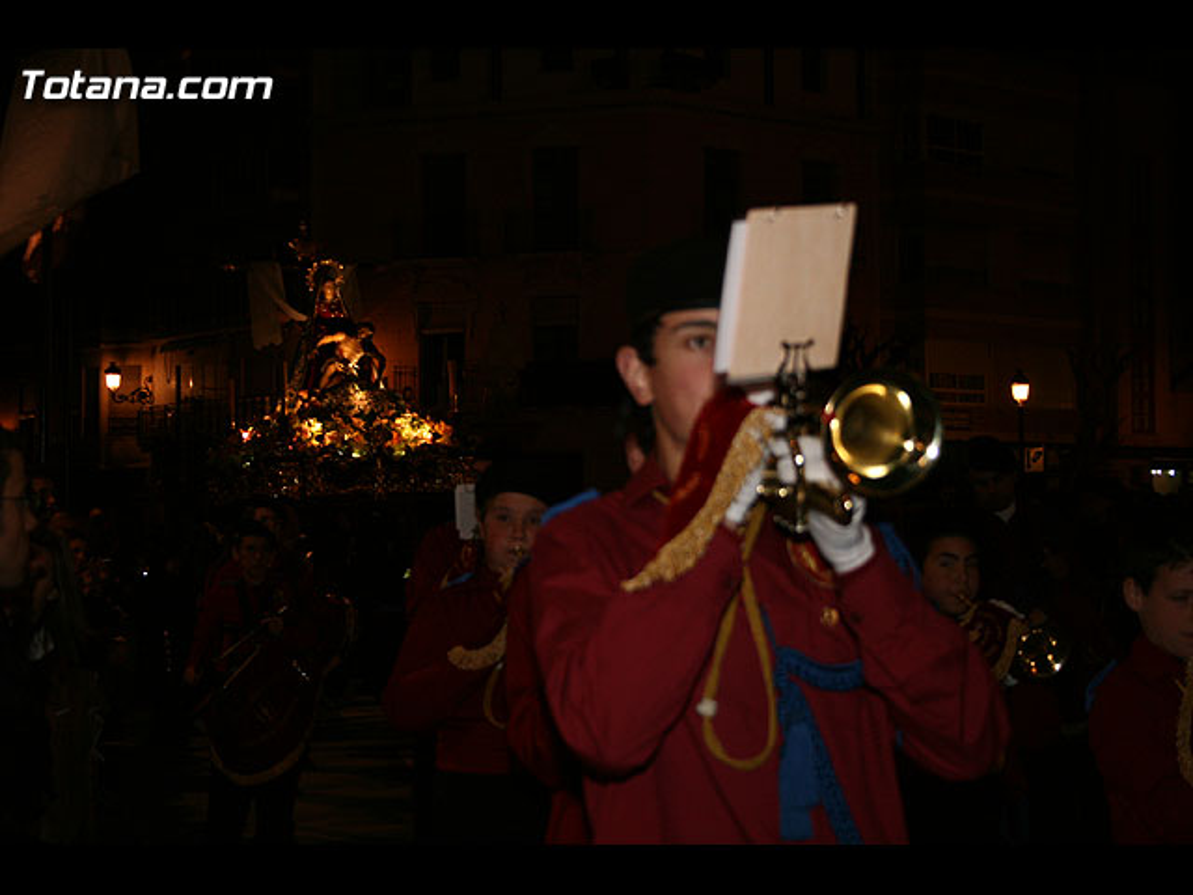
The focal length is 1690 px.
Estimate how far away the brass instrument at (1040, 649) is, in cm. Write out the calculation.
Edge pixels: (1014, 655), (1069, 655)
True size ~ 22.5 cm
Size in pixels = 1069 - 1014 = 55 px
Distance from the camera = focal length * true size / size in pixels = 1690 * 22.5 / 55 = 691.4 cm
